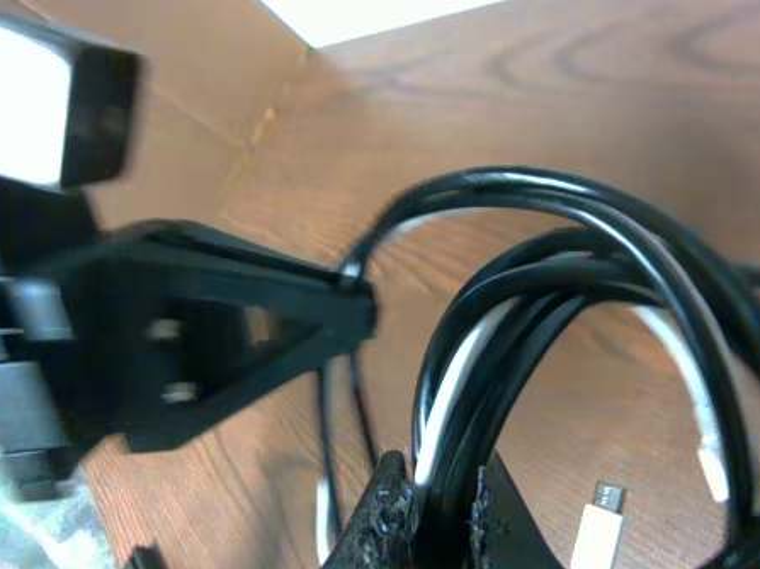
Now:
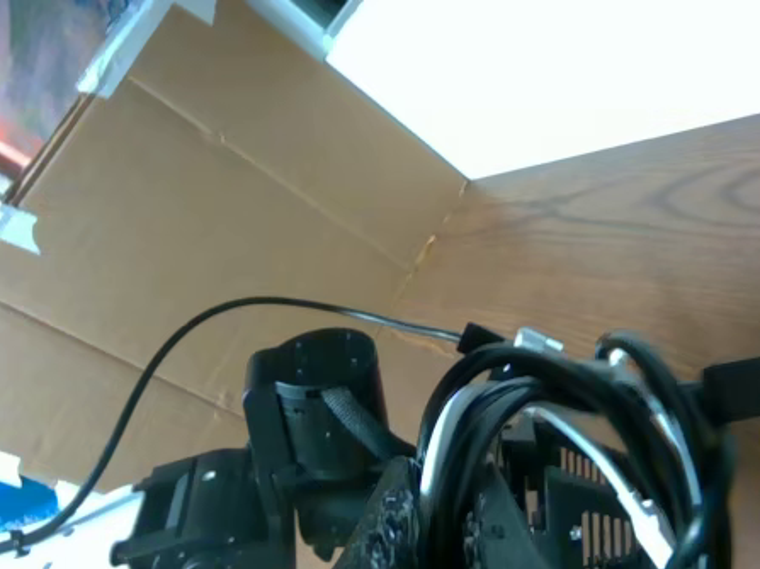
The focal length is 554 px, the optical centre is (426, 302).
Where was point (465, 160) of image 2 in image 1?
[307, 26]
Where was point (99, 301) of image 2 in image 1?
out of view
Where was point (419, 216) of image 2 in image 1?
[253, 86]
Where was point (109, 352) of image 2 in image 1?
out of view
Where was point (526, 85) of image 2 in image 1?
out of view
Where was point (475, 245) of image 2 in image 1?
[314, 120]
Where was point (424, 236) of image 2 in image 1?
[260, 111]
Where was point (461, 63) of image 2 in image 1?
out of view
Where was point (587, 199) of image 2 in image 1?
[428, 67]
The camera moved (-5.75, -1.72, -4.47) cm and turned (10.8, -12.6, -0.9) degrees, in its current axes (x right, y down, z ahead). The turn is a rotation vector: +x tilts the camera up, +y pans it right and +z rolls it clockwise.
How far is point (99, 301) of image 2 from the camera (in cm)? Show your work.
Match in image 1: out of view, so can't triangulate
Estimated depth ≈ 84.9 cm
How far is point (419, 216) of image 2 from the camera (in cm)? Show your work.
Match in image 1: (253, 86)
Lens distortion: small
Without the rotation = (253, 86) rotated by (-10.8, 12.6, 0.9) degrees = (388, 204)
Parallax in x = 388 - 419 = -31 px
Pixels from centre = 388 - 426 = -38 px
Depth = (focal length × move right - pixels from centre × move ahead) / parallax = (554 × (-5.75) - (-38) × (-4.47)) / (-31) = (-3185.5 - 169.86) / (-31) = -3355.36 / (-31) = 108.2 cm
